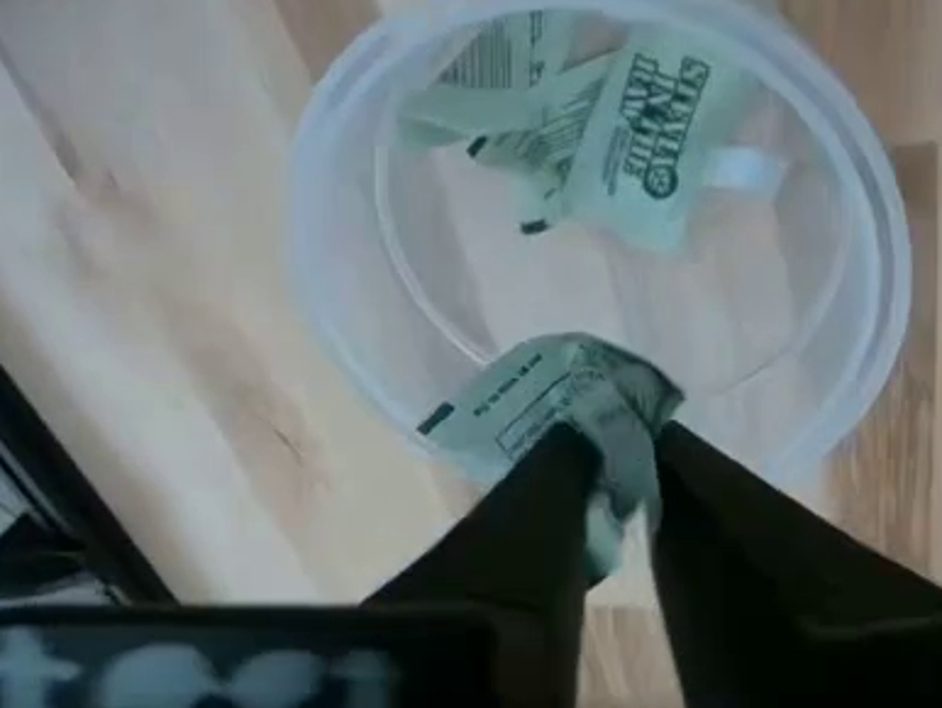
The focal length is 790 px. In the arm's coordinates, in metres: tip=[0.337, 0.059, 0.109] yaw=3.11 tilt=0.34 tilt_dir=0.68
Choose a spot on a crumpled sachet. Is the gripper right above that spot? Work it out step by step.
Crumpled sachet: pixel (550, 401)
Going straight down, the gripper lands at: (699, 179)
Gap right in the picture ~ -0.010 m
Gap up in the picture ~ 0.007 m (measured in the arm's xy plane; from this camera angle, the point appears below the landing spot)
Picture right, in the arm's axes = (cos(yaw), sin(yaw)) = (cos(3.11), sin(3.11)) = (-1.000, 0.032)
Picture up, in the arm's axes = (-sin(yaw), cos(yaw)) = (-0.032, -1.000)
Move = gap right * picture right + gap up * picture up = -0.010 * (-1.000, 0.032) + 0.007 * (-0.032, -1.000) = (0.010, -0.007) m
Goal = tip + move = (0.337, 0.059) + (0.010, -0.007) = (0.347, 0.052) m
Distance to move = sqrt(0.010**2 + (-0.007)**2) = 0.012 m
Lined up (within 0.02 m)? 0.012 < 0.02, so yes
